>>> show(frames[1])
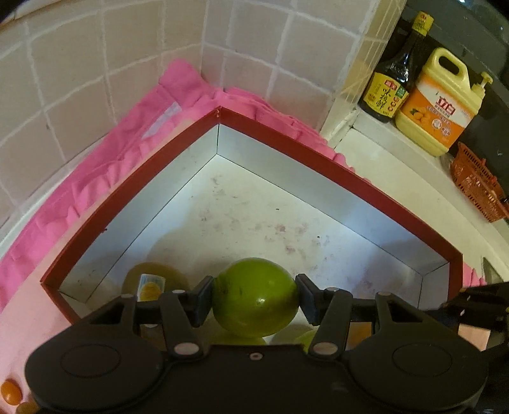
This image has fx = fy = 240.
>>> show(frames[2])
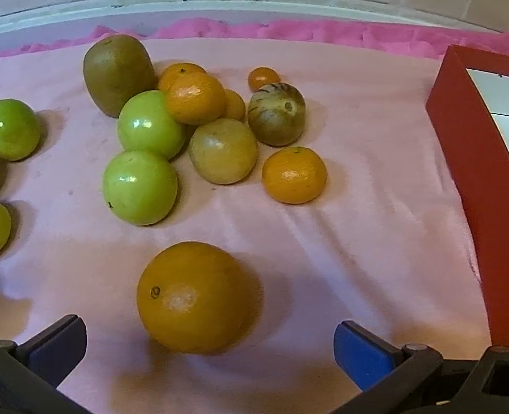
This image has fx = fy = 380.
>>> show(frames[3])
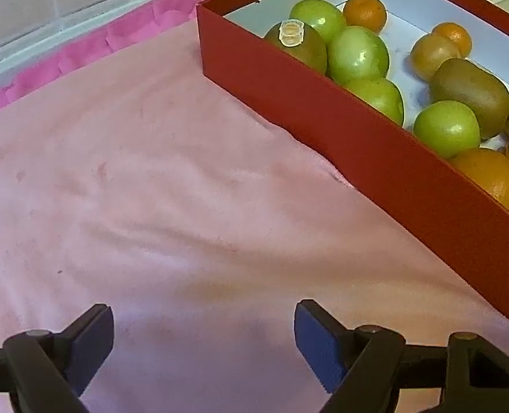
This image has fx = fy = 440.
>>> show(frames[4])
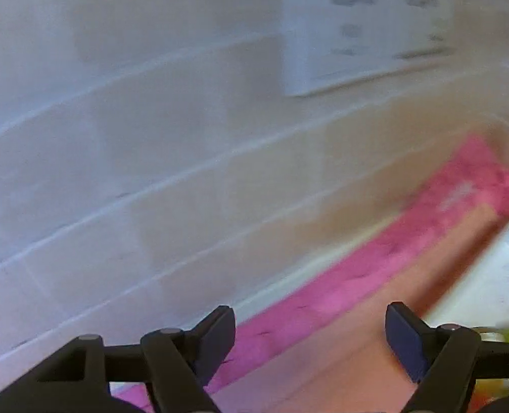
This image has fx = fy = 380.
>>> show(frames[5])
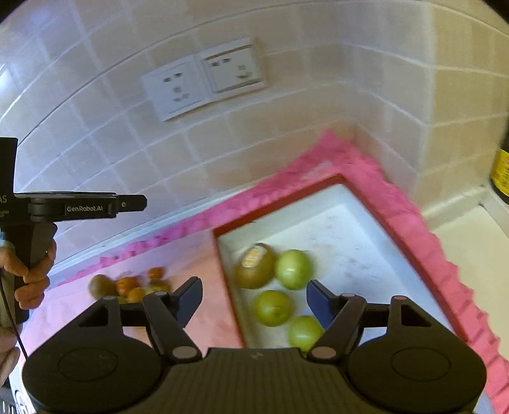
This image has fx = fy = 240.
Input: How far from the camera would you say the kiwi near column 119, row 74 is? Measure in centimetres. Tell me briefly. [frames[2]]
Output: 25.4cm.
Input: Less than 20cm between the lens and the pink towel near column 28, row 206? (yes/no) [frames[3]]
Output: no
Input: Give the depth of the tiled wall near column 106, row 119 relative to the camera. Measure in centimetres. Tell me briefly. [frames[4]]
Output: Its depth is about 18.5cm.
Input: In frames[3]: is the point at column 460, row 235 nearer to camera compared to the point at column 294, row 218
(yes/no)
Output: yes
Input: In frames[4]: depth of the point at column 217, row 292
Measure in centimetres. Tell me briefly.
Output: Somewhere near 31.6cm.
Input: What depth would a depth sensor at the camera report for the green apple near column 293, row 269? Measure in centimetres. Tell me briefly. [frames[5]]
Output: That's 29.4cm.
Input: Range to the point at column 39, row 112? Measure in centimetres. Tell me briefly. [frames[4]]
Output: It's about 16.2cm away.
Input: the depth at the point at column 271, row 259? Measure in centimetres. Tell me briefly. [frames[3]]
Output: The point at column 271, row 259 sits about 23.5cm away.
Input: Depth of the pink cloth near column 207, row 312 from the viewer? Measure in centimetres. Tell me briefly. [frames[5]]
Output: I'd say 32.9cm.
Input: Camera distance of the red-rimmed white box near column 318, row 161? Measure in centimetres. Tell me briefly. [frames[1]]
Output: 20.4cm or so.
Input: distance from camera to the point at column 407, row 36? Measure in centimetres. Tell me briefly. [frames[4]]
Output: Close to 24.7cm.
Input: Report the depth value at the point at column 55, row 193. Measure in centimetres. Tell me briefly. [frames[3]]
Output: Estimated at 25.3cm.
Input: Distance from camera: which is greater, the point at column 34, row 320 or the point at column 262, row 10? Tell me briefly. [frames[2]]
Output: The point at column 262, row 10 is further away.
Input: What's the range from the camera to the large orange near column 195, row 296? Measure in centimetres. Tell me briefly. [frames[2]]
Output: That's 16.6cm.
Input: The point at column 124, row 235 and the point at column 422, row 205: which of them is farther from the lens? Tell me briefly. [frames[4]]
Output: The point at column 422, row 205 is further away.
